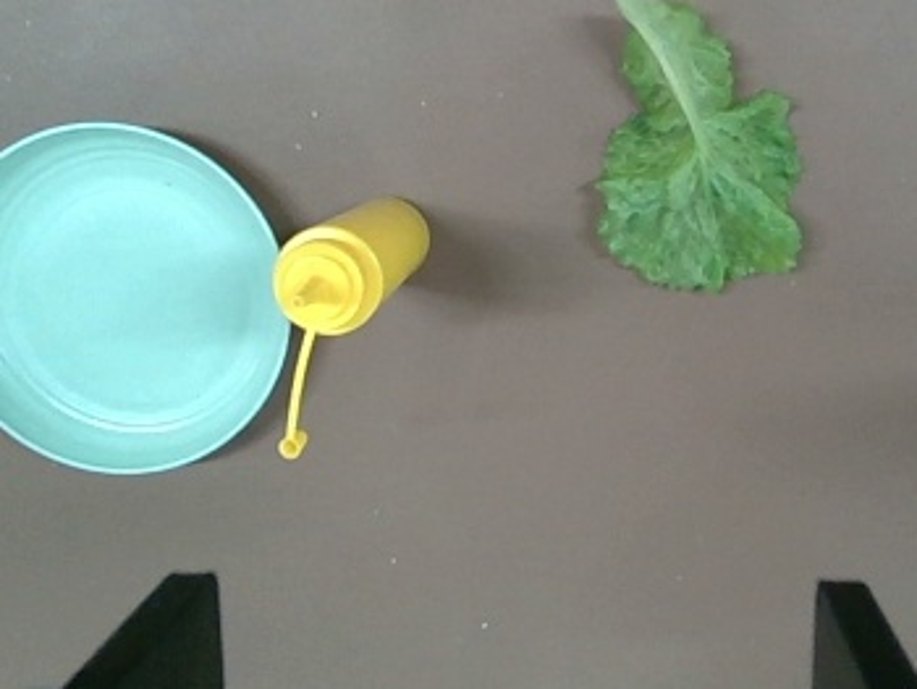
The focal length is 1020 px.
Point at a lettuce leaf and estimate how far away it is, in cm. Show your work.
Pixel: (700, 176)
Opposite edges: (692, 290), (716, 37)
Size in the image = sqrt((716 - 692)^2 + (290 - 37)^2) = 254 px
True size: about 13.9 cm
Distance = focal length * true size / size in the image = 1020 * 13.9 / 254 = 55.8 cm
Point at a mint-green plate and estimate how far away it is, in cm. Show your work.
Pixel: (111, 323)
Opposite edges: (111, 124), (111, 472)
Size in the image = 472 - 124 = 348 px
True size: about 19.7 cm
Distance = focal length * true size / size in the image = 1020 * 19.7 / 348 = 57.7 cm
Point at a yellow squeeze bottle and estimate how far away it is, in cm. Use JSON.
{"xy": [344, 263], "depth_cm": 42.3}
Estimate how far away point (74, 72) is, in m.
0.561
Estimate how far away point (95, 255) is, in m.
0.571
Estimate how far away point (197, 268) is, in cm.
57.0
